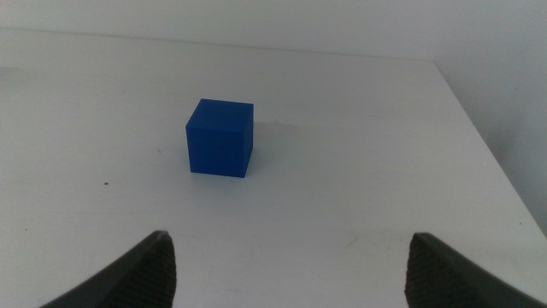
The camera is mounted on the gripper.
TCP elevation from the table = 145 millimeters
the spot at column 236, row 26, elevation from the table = 29 millimeters
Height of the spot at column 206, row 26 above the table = 25 millimeters
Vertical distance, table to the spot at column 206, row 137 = 43 millimeters
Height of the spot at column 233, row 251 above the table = 0 millimeters
